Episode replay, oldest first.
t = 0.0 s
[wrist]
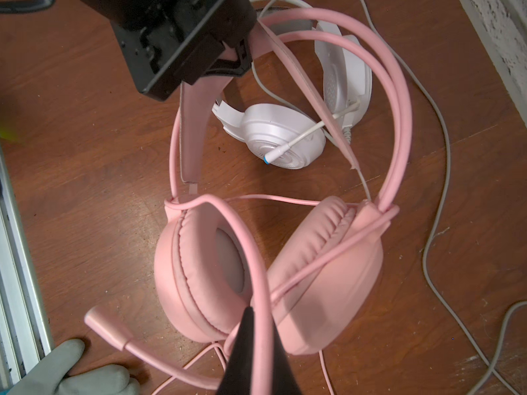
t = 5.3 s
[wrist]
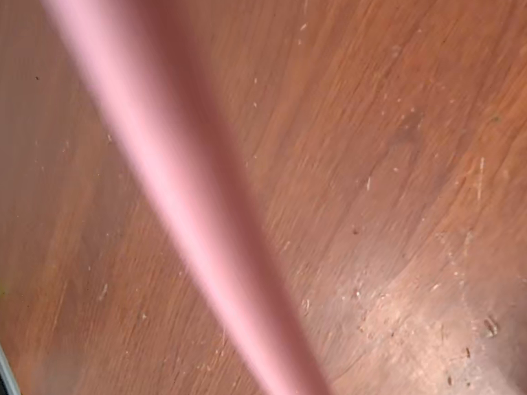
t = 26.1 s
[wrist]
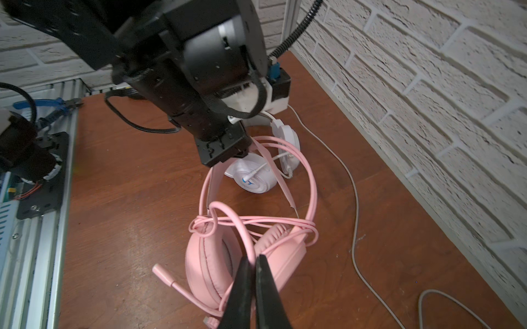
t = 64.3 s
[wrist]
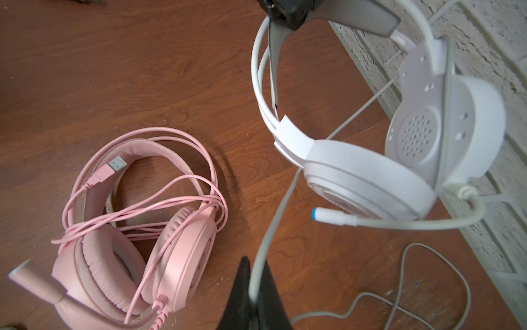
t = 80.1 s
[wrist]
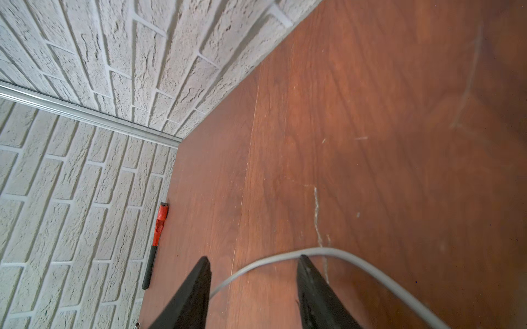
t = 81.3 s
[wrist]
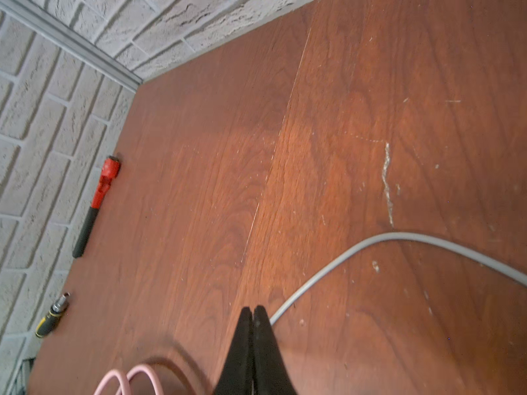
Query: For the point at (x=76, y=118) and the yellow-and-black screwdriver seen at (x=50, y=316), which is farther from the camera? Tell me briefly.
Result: The point at (x=76, y=118) is more distant.
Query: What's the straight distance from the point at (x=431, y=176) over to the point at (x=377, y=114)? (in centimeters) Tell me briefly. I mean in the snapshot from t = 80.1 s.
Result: Around 3.8 centimetres, point to point.
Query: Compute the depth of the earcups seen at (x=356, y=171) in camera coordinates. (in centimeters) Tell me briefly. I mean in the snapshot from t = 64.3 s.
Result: It's 13.5 centimetres away.
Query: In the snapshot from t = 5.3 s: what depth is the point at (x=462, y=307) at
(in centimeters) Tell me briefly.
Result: Depth: 11.9 centimetres.
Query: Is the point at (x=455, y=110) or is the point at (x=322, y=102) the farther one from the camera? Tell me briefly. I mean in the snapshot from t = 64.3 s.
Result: the point at (x=322, y=102)
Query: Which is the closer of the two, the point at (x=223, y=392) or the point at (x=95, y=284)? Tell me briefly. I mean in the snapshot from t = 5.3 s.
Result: The point at (x=223, y=392) is nearer the lens.
